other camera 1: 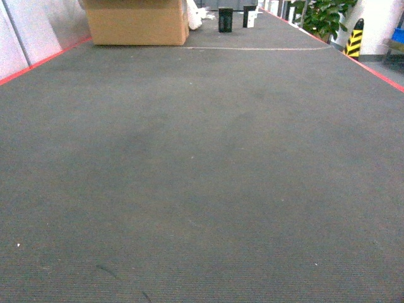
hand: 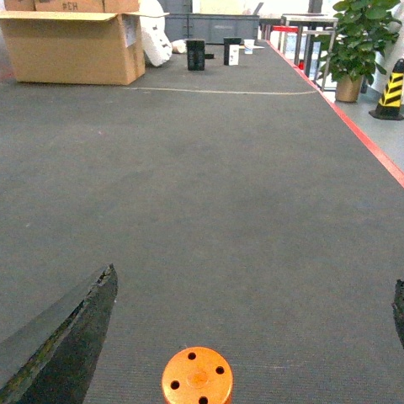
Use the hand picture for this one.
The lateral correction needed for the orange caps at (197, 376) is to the left.
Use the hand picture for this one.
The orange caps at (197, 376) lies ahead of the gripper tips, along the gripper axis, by 6 centimeters.
